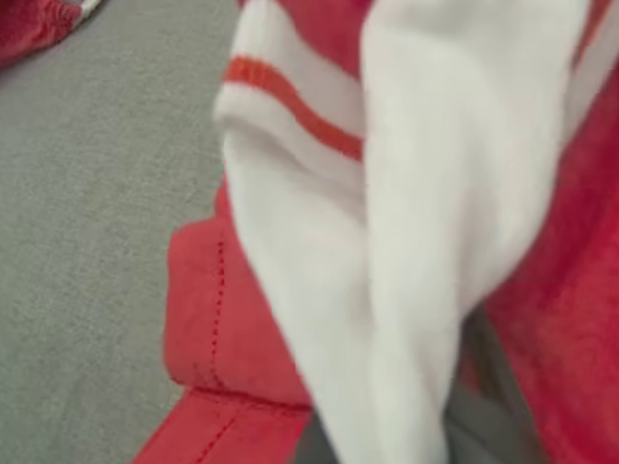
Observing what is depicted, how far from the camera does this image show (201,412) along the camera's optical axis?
165 mm

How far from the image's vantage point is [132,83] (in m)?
0.299

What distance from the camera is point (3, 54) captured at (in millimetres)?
392

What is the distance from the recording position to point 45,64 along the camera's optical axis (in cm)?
38.4

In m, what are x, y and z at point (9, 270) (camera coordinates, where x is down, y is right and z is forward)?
(0.014, -0.108, 0.279)

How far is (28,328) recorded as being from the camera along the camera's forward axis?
24.4 cm

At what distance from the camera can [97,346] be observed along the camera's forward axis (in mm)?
210

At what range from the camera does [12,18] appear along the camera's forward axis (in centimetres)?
38.2

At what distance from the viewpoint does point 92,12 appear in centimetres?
38.1

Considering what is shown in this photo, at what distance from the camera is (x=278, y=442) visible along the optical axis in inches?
5.84
